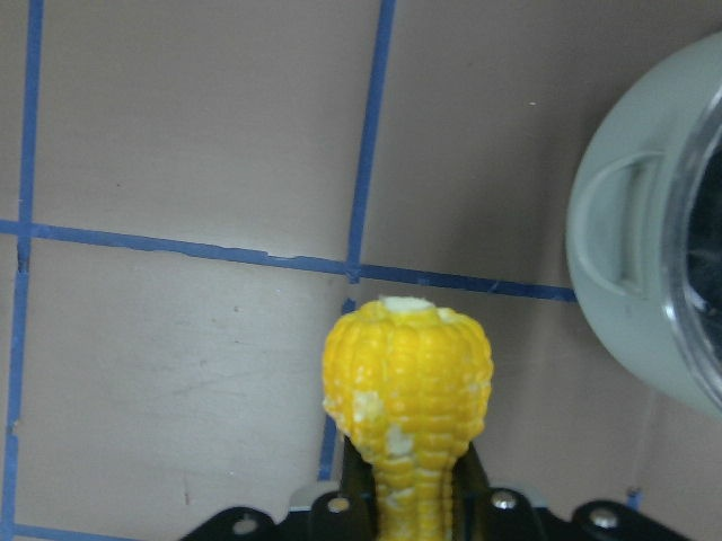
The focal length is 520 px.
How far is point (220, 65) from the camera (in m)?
0.360
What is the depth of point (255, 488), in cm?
40.0
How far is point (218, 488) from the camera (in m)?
0.400
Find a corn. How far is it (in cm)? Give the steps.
Pixel: (407, 361)
Edges: (334, 419), (483, 419)
Apparent span = 483 - 334 = 149 px
Actual span ~ 4.1 cm
Depth = focal length * actual span / apparent span = 520 * 4.1 / 149 = 14.3 cm
